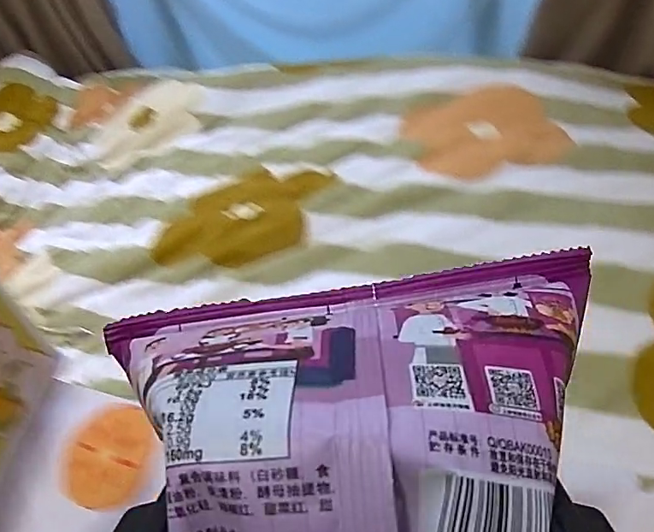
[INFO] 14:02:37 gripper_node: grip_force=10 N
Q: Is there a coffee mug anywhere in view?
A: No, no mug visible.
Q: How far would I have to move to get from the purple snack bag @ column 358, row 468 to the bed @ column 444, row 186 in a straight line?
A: 65.9 centimetres
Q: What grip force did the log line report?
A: The log reported a grip force of 10 N.
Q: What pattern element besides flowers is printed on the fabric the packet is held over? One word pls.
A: Stripes
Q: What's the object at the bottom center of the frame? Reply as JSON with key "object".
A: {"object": "purple snack bag"}
